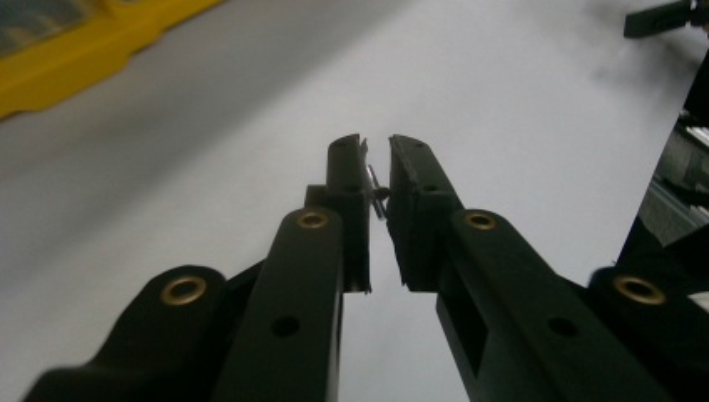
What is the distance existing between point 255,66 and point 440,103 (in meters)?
0.133

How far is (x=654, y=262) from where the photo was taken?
1.261 feet

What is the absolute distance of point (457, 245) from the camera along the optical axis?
0.077 metres

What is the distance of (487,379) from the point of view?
65 millimetres

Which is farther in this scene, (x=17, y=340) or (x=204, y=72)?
(x=204, y=72)

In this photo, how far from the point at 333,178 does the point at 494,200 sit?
179mm

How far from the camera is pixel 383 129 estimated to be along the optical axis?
0.245 meters

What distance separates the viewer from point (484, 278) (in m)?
0.065

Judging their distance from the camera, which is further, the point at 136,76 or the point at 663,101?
the point at 663,101

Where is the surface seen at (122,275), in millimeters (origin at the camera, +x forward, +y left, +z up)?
(173, 111, -35)

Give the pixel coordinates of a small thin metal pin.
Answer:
(375, 190)

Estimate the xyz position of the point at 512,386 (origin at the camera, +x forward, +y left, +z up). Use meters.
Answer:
(0.056, -0.024, -0.029)

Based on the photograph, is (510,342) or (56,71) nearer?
(510,342)

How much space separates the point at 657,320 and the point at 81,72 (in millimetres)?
255

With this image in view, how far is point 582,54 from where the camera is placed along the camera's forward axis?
0.340 meters

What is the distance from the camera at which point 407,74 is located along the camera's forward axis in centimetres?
27.1

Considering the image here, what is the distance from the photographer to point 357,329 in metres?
0.190

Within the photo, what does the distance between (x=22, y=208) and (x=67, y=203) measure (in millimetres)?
18
